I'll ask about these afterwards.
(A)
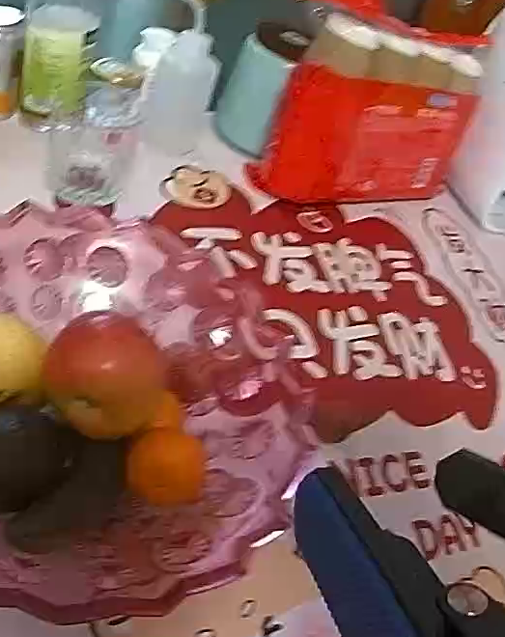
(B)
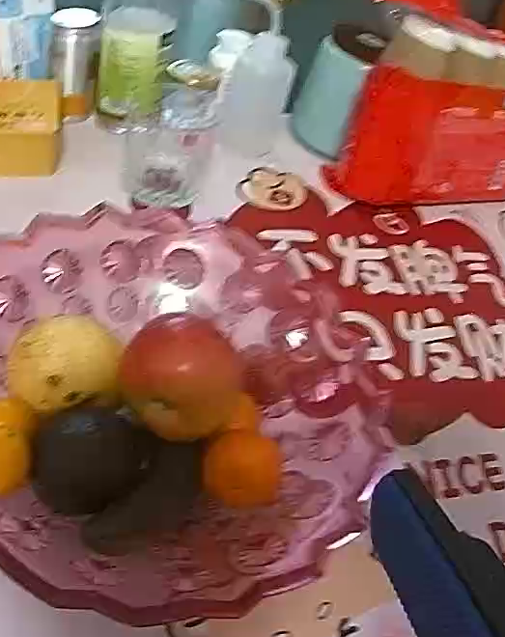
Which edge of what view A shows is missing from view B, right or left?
Right.
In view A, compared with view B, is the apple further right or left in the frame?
Left.
